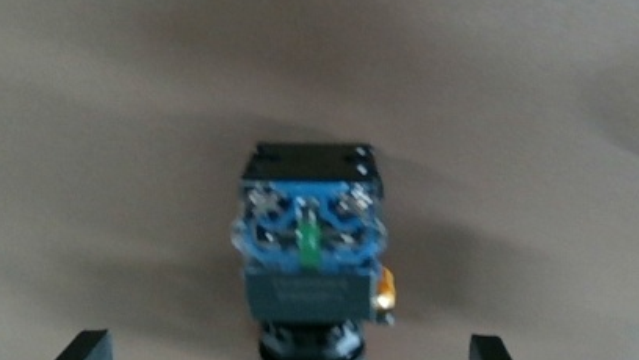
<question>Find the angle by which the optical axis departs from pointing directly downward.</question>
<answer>23 deg</answer>
